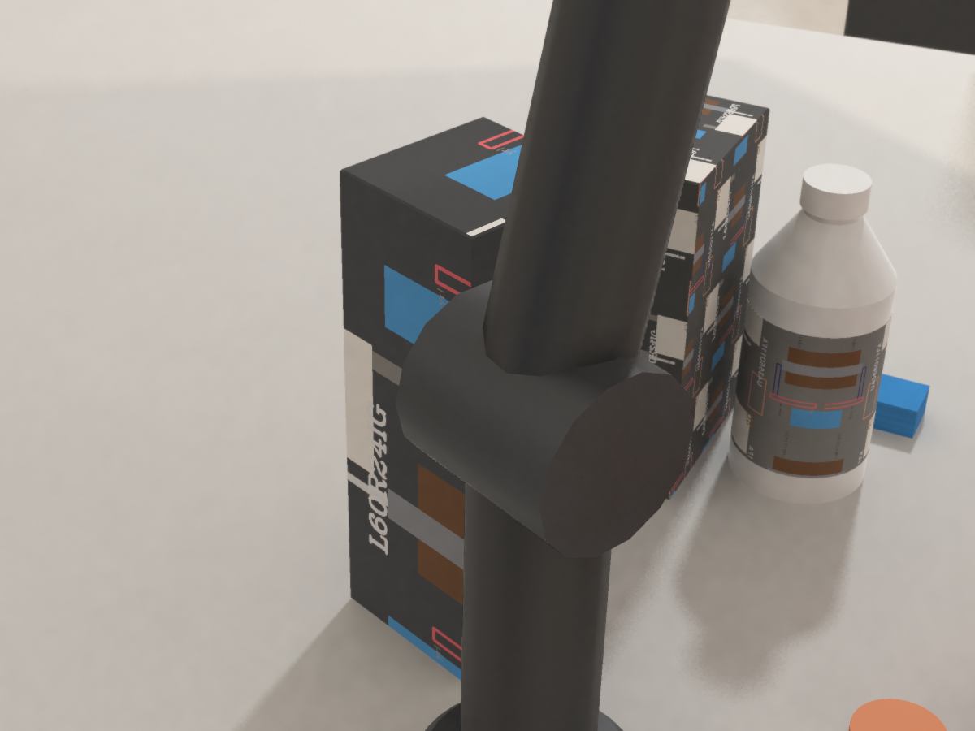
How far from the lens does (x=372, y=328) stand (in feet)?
2.155

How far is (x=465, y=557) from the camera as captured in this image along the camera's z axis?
1.836ft

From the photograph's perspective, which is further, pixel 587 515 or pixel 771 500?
pixel 771 500

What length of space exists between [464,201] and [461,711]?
0.589 feet

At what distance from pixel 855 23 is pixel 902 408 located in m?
1.667

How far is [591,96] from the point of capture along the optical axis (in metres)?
0.474

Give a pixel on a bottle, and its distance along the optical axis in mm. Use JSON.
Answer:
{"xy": [813, 346], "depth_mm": 764}

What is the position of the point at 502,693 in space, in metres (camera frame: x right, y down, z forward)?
(0.005, 0.109, 0.571)

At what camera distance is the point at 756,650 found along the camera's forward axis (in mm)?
723

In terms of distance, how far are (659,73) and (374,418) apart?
249mm

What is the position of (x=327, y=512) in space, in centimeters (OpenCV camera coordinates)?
(-7.4, 6.8, 79.7)

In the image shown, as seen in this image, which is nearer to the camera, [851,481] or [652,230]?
[652,230]

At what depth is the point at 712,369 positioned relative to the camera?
81.8 cm

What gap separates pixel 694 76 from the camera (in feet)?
1.564

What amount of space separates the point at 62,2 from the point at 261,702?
812mm

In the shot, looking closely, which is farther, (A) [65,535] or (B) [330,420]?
(B) [330,420]

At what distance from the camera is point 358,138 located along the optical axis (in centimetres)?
114.2

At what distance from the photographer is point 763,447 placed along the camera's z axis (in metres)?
0.803
